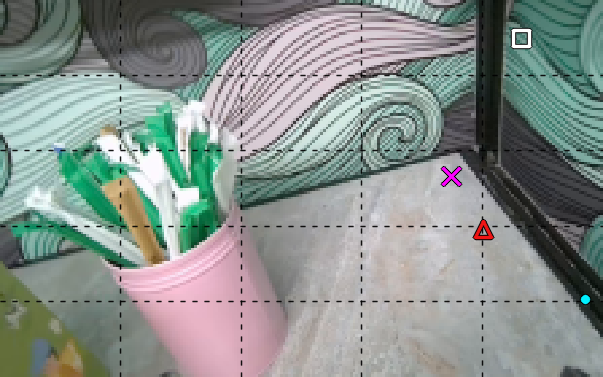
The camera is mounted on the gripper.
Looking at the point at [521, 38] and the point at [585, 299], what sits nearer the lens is the point at [585, 299].
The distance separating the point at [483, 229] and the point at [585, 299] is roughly 122 mm.
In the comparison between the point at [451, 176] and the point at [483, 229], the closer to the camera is the point at [483, 229].
